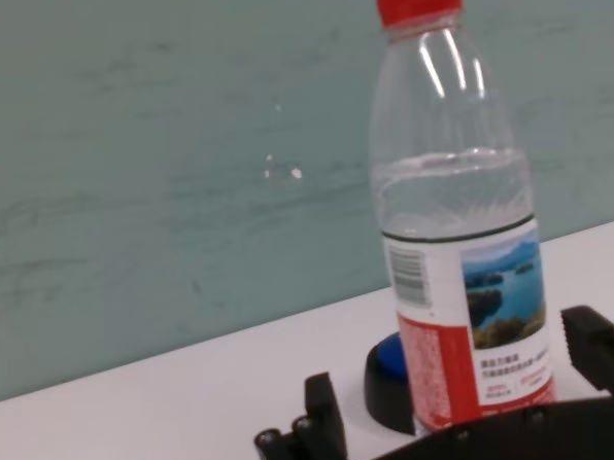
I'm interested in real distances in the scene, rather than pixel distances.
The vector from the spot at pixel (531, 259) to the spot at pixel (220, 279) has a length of 32.6 cm.
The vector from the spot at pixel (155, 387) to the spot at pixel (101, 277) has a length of 10.1 cm.
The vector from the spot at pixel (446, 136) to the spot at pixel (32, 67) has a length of 33.9 cm.
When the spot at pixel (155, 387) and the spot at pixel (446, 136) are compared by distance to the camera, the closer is the spot at pixel (446, 136).
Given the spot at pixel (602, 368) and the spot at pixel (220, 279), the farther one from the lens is the spot at pixel (220, 279).
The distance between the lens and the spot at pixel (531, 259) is 24.3 cm.
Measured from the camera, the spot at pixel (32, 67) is 45.3 cm away.
